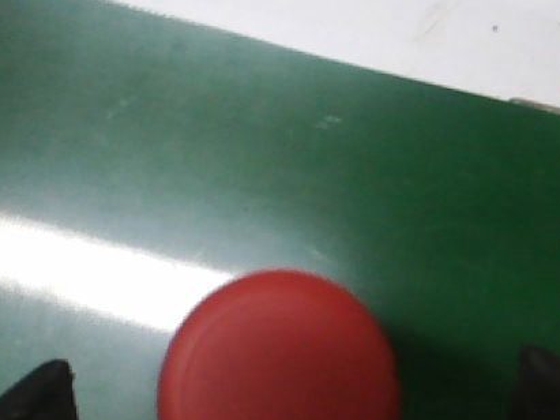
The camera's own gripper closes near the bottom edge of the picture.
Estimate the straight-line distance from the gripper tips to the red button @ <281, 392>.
17 mm

